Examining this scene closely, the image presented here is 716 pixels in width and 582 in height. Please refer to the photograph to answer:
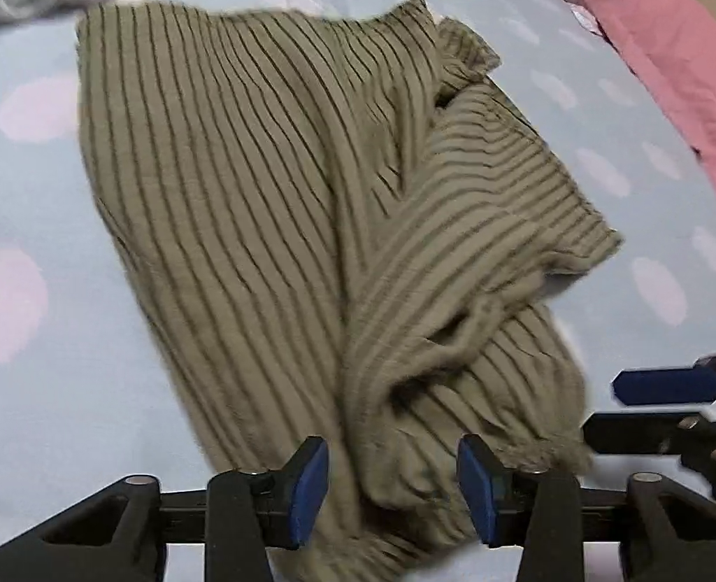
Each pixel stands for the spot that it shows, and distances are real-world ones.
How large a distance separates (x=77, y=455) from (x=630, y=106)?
2.572 feet

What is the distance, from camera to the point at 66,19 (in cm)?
33.6

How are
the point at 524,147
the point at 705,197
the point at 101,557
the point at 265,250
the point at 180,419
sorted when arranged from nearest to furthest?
the point at 101,557
the point at 180,419
the point at 265,250
the point at 524,147
the point at 705,197

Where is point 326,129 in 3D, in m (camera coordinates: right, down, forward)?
(-0.021, -0.103, 0.324)

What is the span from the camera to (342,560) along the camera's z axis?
188 millimetres

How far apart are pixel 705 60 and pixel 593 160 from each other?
54.2 centimetres

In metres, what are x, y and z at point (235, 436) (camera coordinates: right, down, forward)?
(-0.052, 0.060, 0.210)

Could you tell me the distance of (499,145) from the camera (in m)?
0.414

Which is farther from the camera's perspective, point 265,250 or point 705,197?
point 705,197

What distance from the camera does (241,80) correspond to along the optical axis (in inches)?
13.51

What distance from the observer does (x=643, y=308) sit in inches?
15.27

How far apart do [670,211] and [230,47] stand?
1.602ft

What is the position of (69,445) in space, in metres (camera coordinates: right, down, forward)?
(-0.125, 0.063, 0.191)

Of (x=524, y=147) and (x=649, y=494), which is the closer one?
(x=649, y=494)

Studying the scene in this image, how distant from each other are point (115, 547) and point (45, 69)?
0.358 metres

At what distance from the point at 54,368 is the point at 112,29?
24.2 centimetres

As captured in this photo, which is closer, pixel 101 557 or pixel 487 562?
pixel 101 557

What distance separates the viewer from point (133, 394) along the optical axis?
0.214m

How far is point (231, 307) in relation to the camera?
0.755 feet

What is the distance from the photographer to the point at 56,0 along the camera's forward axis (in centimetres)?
32.5

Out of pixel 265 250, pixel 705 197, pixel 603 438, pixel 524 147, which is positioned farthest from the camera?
pixel 705 197

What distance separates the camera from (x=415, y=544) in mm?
198

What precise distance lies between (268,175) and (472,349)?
0.154 meters
